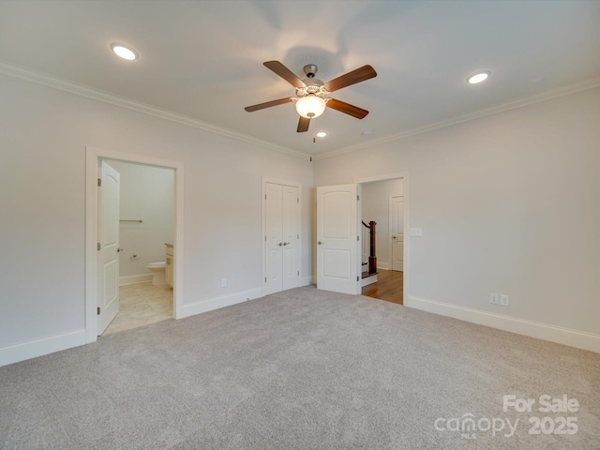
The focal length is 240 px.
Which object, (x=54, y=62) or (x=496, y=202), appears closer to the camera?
(x=54, y=62)

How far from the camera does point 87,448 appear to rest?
1376 millimetres

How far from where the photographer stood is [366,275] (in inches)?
205

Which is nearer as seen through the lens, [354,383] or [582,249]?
[354,383]

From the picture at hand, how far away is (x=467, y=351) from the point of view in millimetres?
2422

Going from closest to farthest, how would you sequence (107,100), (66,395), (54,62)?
(66,395) < (54,62) < (107,100)

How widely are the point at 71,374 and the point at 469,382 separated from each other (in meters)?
3.31

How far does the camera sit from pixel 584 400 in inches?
68.4

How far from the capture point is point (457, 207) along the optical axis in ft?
10.9

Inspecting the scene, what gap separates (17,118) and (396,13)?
135 inches

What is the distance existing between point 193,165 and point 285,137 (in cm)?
154

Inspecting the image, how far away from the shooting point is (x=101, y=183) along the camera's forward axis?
9.11ft

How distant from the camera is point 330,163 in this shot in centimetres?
493

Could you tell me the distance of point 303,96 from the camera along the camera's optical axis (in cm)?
225

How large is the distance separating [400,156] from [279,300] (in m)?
3.08

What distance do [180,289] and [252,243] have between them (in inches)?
51.7

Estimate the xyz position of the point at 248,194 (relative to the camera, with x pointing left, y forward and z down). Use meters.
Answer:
(0.87, 4.08, -0.52)

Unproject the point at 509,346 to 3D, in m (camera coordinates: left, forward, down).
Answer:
(-2.20, 2.52, 1.27)

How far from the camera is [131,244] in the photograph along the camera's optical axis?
213 inches

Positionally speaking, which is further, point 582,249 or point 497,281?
point 497,281

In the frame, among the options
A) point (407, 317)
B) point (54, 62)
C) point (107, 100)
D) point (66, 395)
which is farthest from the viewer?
point (407, 317)

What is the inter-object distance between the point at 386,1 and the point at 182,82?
1.96 metres

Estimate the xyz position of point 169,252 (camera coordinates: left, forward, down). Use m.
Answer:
(2.55, 4.70, 0.54)
